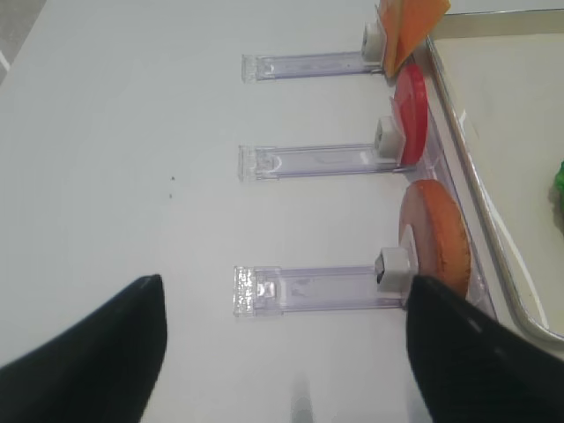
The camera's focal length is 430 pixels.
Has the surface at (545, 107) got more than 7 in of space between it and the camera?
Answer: Yep.
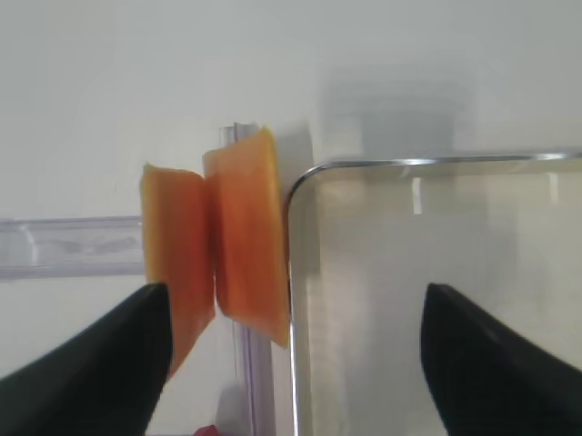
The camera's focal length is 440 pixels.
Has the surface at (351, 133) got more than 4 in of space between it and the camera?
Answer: Yep.
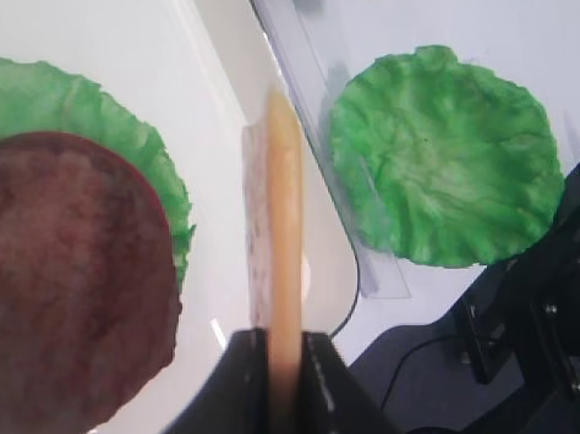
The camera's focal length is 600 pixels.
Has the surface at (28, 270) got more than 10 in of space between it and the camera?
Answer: Nope.
